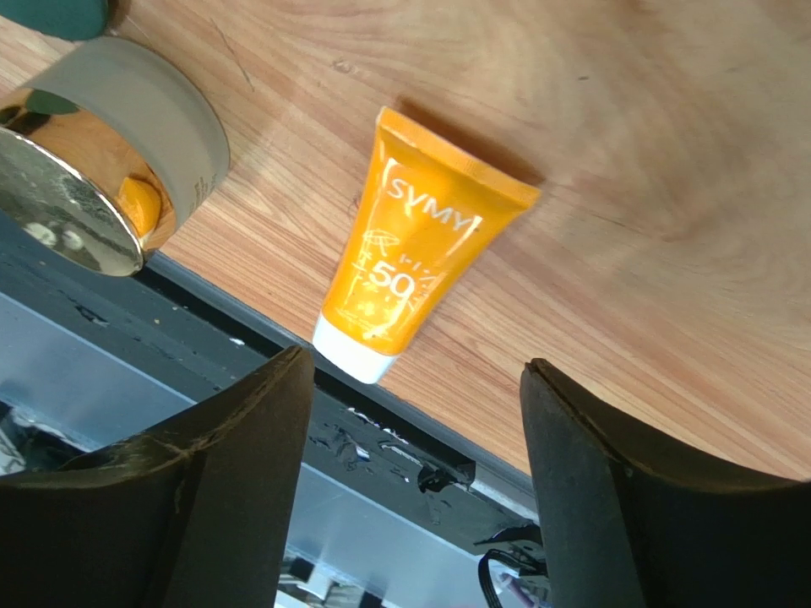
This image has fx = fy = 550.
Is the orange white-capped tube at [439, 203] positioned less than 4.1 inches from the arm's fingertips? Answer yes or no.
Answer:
Yes
